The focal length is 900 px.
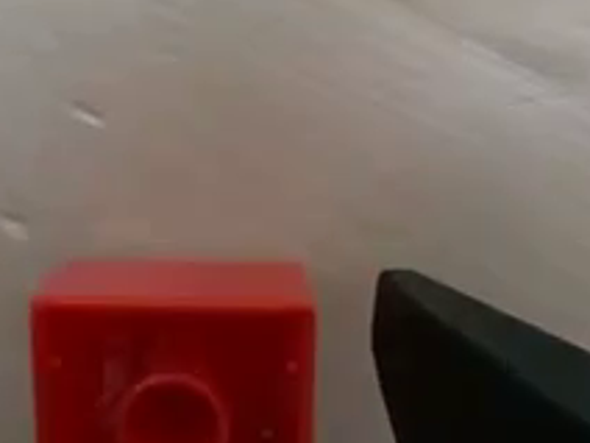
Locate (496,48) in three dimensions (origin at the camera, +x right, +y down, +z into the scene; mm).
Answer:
(25, -22, 122)

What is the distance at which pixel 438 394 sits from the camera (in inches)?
3.94

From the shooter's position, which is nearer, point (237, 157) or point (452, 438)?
point (452, 438)

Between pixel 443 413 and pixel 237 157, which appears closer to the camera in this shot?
pixel 443 413

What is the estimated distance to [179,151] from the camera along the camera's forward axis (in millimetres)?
123

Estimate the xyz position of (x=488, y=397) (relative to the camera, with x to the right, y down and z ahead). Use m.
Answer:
(0.017, 0.016, 0.090)

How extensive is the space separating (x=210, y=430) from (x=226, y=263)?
0.029m

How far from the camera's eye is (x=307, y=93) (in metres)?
0.122

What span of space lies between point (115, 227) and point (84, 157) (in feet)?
0.035

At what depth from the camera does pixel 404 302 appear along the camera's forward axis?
10.7 centimetres

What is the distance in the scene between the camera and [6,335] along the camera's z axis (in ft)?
0.413

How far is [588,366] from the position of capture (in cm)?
8.4

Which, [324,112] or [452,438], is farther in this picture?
[324,112]

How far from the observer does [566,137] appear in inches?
4.92

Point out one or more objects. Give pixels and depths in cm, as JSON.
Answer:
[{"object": "small square red block", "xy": [176, 413], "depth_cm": 10.3}]

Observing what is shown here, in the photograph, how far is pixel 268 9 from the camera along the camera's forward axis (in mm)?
120

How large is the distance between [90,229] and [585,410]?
7.0 centimetres
